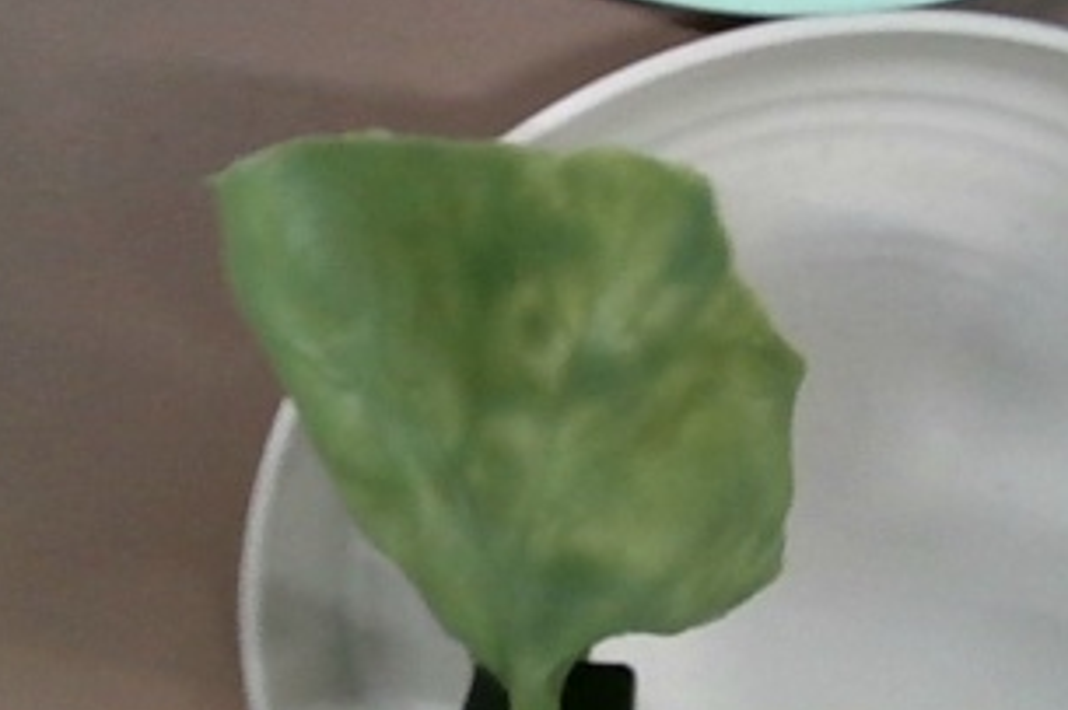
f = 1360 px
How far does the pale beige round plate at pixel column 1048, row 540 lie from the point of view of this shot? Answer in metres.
Depth: 0.232 metres.
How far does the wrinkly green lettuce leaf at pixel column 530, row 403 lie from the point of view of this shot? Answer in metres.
Depth: 0.140 metres.
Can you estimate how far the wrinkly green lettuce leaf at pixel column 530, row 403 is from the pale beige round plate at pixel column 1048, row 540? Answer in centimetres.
Around 12.7 centimetres.
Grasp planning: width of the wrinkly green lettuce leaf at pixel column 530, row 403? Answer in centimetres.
4.9 centimetres, roughly.
